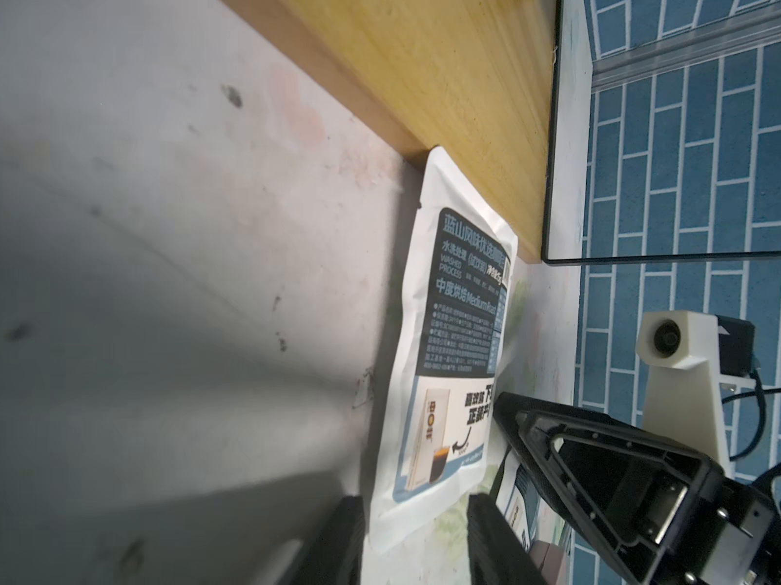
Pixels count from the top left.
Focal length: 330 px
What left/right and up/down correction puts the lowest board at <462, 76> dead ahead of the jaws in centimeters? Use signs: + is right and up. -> [1.7, 10.6]
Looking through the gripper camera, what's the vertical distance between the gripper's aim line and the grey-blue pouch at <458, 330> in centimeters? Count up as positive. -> 2.6
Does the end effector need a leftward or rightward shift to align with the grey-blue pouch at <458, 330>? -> right
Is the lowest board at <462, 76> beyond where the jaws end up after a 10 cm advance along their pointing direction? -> nope
